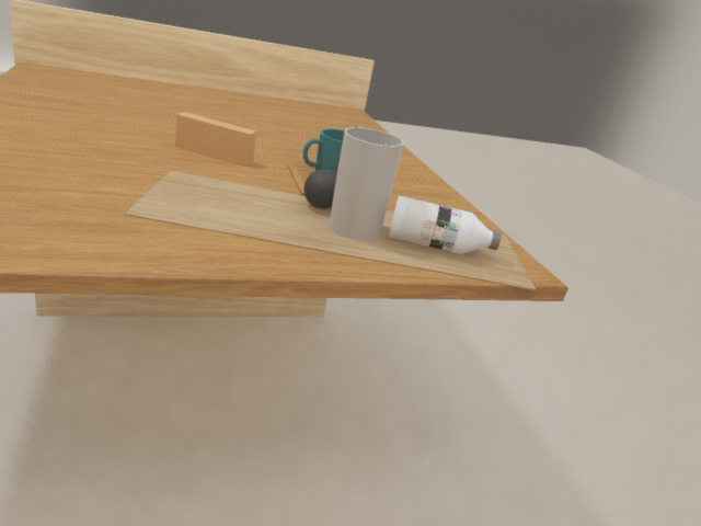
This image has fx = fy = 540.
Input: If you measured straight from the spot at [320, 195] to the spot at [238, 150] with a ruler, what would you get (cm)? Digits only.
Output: 25
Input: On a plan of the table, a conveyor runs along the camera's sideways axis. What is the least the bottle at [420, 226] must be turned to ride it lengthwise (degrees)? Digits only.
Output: 9
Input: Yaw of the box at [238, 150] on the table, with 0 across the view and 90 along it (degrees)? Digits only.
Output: 17
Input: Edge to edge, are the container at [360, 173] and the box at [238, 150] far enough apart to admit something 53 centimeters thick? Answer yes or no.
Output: no
